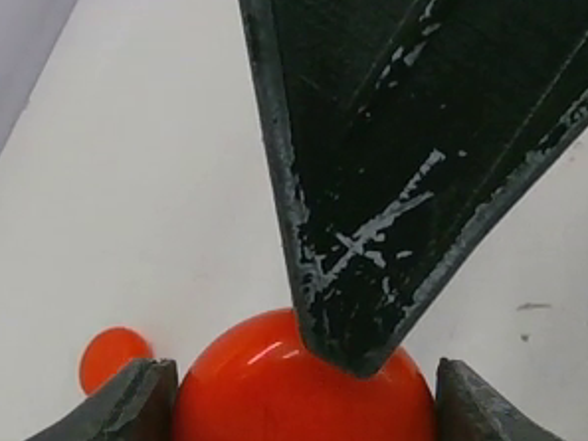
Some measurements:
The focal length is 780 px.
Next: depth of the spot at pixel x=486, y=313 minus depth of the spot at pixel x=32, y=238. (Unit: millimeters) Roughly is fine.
-203 mm.

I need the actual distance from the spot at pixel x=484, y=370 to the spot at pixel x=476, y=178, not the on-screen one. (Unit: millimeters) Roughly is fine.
285 mm.

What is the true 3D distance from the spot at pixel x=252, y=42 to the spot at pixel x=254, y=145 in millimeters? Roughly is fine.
415 mm.

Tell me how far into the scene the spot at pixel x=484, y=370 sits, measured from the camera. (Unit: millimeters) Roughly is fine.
373 mm.

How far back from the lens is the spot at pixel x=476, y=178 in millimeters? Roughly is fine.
108 mm.

